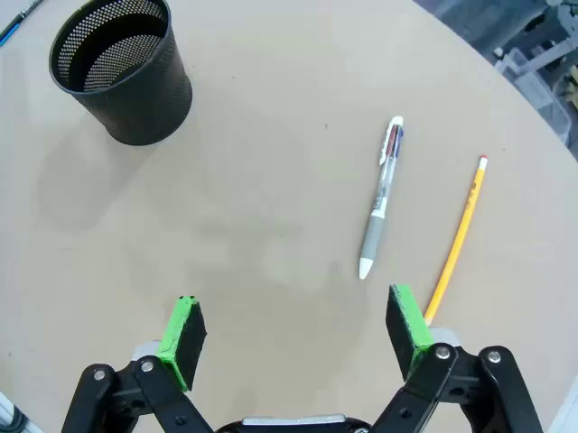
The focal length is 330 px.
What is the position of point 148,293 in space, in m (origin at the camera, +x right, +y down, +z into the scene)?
(-0.108, 0.054, 0.231)

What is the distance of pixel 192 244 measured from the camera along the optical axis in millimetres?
239

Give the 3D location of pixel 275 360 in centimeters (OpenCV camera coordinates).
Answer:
(-1.1, 10.7, 24.0)

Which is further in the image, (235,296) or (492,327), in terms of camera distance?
(492,327)

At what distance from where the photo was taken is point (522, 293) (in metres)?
0.279

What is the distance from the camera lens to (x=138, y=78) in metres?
0.155

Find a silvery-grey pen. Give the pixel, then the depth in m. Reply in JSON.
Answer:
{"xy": [379, 195], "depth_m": 0.261}

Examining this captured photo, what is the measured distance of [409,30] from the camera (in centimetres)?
28.5

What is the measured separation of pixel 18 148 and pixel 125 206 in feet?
0.440

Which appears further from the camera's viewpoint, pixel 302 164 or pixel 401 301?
pixel 302 164

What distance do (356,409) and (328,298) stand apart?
0.104 m

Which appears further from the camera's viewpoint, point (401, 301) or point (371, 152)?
point (371, 152)

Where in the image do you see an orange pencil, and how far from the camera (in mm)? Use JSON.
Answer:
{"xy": [458, 238], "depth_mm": 267}

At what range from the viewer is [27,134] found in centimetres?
22.3

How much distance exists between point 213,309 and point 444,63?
0.323m

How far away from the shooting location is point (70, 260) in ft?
0.732

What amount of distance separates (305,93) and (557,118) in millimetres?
1743

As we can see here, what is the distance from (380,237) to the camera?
261 mm

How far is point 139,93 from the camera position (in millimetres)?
169
